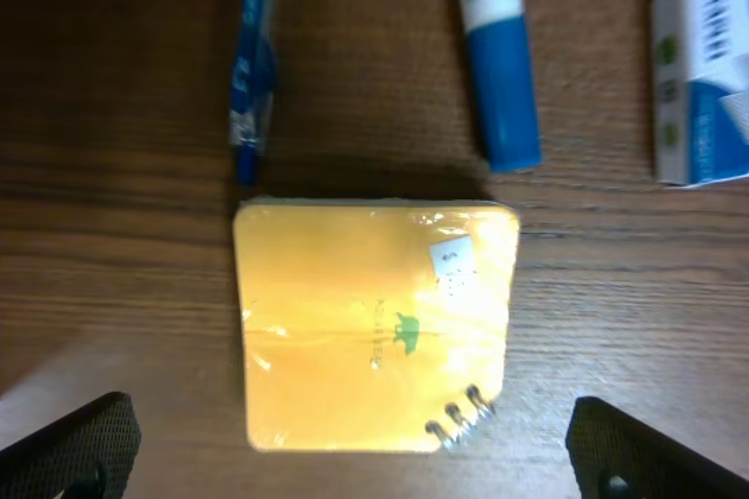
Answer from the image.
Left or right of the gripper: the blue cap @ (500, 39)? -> right
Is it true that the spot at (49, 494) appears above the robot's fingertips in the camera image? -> no
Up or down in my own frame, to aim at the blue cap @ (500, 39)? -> up
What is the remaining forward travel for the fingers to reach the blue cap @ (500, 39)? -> 57 millimeters
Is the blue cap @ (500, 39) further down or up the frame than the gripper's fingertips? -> up
